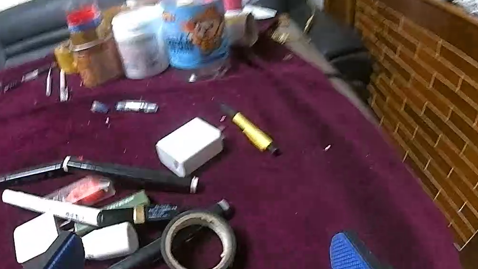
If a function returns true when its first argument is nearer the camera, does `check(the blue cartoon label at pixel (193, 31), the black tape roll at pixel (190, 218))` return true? No.
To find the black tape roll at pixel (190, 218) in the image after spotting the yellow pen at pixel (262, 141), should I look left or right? Left.
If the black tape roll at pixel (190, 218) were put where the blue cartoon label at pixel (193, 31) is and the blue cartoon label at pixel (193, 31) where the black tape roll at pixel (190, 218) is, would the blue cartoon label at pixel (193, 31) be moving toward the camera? Yes.
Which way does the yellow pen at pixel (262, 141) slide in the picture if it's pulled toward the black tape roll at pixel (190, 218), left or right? Left.
